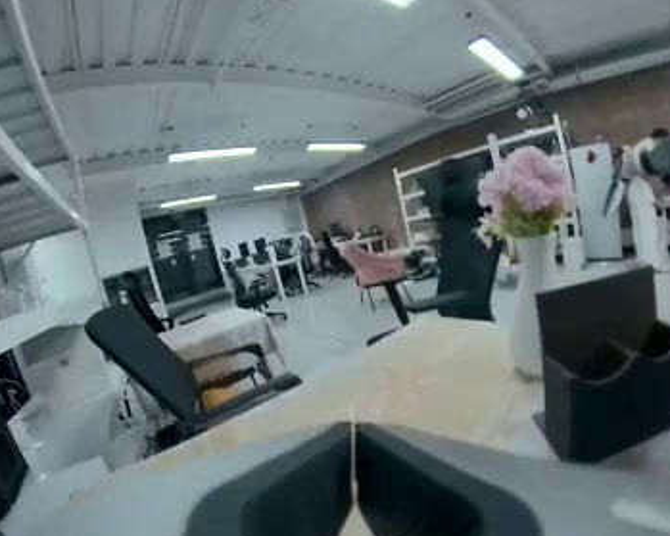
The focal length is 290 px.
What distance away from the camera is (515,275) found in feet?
10.153

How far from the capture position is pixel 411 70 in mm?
3349

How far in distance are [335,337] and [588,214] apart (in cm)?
371.0

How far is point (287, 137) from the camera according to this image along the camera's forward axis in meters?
4.864

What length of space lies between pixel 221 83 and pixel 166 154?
1986mm

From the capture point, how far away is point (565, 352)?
0.241 metres

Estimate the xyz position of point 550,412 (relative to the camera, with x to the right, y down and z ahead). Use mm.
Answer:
(224, 149, 238)

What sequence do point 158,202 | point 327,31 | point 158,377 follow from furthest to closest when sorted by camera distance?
point 158,202 > point 327,31 > point 158,377

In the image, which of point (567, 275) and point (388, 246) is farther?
point (388, 246)

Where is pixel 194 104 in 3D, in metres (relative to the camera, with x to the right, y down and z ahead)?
(-1.652, -1.933, 3.009)

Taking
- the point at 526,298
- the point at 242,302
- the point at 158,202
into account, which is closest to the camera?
the point at 526,298

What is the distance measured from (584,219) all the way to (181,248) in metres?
6.321

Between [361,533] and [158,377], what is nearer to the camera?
[361,533]

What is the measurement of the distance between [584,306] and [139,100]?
12.287ft

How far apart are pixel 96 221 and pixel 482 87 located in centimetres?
633.2

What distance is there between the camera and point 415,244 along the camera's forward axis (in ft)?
17.324

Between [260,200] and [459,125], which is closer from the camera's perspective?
[459,125]

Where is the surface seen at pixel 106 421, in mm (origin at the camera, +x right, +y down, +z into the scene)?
(-771, 504, 756)

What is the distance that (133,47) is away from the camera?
1.781 m

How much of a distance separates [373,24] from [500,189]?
9.847ft

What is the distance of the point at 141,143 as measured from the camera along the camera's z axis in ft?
11.299

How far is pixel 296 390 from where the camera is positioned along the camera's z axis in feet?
1.655

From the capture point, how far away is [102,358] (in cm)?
108.5
